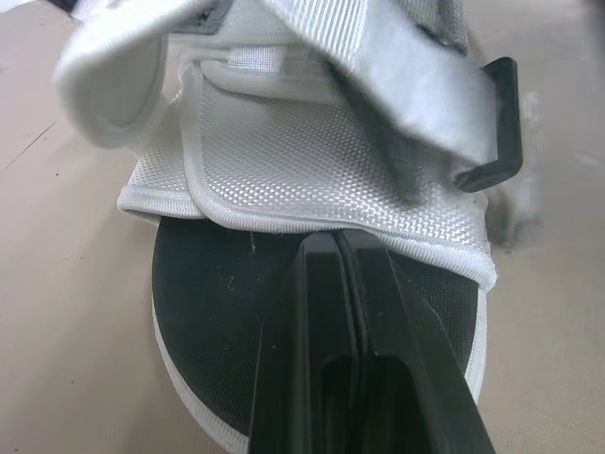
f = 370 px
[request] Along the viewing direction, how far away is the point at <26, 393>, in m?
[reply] Its depth is about 0.121 m.
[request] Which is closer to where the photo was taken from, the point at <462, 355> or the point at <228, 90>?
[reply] The point at <462, 355>, by the look of it.
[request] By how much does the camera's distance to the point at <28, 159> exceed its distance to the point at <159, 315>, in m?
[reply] 0.130 m behind.
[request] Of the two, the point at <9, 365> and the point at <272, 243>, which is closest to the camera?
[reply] Should be the point at <272, 243>.
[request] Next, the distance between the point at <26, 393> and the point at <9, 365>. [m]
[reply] Close to 0.017 m.
